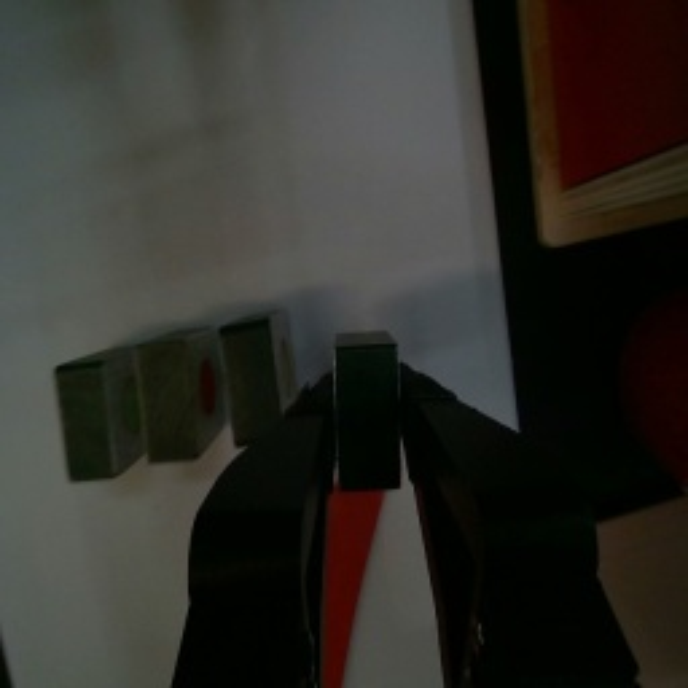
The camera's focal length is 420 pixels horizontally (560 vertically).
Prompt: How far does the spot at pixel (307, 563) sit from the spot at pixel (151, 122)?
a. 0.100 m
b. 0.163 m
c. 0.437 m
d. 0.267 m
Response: b

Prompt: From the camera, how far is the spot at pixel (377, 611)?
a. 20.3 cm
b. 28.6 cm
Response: a

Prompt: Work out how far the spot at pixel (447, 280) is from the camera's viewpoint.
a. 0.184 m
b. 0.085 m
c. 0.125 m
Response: a

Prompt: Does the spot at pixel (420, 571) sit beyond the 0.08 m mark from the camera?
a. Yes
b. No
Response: a

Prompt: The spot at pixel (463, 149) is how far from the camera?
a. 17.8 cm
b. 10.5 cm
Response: a

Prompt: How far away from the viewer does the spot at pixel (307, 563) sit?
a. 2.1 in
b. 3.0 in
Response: b

